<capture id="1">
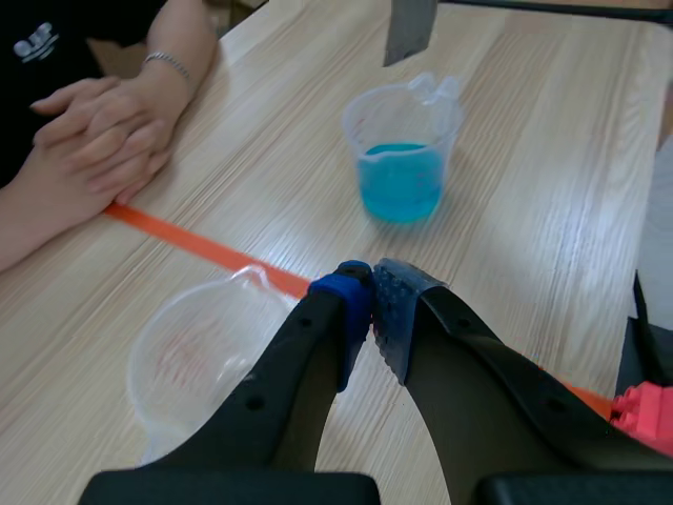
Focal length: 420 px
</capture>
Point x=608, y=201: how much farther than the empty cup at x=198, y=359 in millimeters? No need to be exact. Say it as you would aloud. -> Ninety-five millimetres.
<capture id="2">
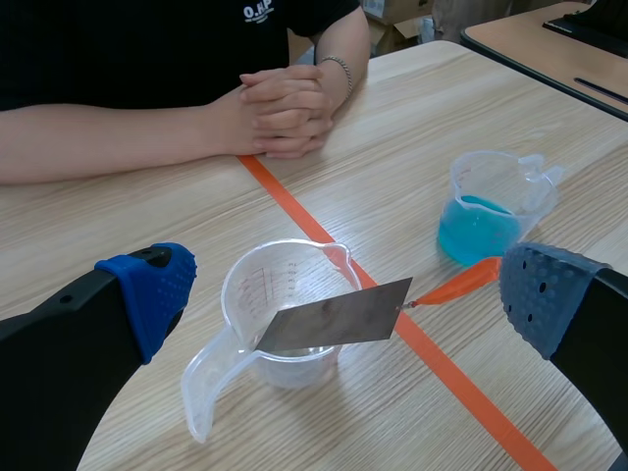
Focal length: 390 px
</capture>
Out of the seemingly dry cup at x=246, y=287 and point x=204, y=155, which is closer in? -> The seemingly dry cup at x=246, y=287.
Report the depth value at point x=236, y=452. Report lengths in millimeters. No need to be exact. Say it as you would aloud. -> Two hundred sixty-nine millimetres.
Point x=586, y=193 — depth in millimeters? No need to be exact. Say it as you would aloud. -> Four hundred seventy-three millimetres.
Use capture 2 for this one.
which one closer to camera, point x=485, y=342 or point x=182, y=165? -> Point x=485, y=342.
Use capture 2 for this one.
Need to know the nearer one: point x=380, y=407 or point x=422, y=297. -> Point x=380, y=407.
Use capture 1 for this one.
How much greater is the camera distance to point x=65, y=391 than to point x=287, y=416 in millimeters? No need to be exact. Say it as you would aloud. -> Two hundred forty-one millimetres.
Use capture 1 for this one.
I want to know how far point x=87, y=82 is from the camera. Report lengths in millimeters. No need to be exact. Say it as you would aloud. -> Four hundred twenty-two millimetres.
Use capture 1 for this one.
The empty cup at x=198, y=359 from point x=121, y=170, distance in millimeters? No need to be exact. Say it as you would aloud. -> Two hundred thirty-eight millimetres.
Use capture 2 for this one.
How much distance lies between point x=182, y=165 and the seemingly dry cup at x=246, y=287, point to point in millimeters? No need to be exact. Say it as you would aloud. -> Two hundred fifty-three millimetres.
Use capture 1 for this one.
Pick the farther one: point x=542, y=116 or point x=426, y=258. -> Point x=542, y=116.
